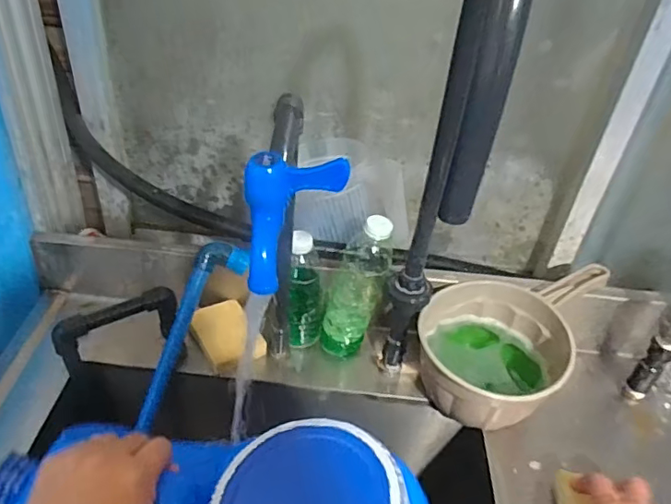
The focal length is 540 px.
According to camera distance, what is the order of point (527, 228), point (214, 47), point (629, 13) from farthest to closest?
point (527, 228) → point (214, 47) → point (629, 13)

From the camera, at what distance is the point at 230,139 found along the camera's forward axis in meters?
0.78

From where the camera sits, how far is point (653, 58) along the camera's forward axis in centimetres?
63.4

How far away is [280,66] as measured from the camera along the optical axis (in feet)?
2.33

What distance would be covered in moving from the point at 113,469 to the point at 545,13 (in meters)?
0.64

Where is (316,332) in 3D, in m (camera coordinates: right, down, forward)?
(-0.027, 0.111, 0.746)

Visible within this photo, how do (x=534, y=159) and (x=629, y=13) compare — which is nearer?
(x=629, y=13)

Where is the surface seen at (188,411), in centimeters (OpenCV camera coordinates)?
(-20.6, 22.2, 74.0)

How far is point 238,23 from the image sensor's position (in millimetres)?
706

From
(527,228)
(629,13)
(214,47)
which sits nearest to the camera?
(629,13)

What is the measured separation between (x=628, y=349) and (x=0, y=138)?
2.930ft

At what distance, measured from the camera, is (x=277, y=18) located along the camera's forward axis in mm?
687

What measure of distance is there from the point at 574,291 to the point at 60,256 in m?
0.70

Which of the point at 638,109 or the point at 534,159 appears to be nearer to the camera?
the point at 638,109

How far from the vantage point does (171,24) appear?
0.71 meters

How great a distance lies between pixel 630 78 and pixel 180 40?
1.840 feet

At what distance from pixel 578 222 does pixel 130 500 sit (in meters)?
0.66

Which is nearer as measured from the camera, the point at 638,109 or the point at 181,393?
the point at 638,109

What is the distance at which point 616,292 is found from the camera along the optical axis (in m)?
0.71

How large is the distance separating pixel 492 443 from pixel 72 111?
725 millimetres

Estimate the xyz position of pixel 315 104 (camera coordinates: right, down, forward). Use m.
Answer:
(-0.028, -0.197, 0.726)

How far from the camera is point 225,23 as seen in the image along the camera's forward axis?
0.71m

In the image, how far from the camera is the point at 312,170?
33.2 centimetres
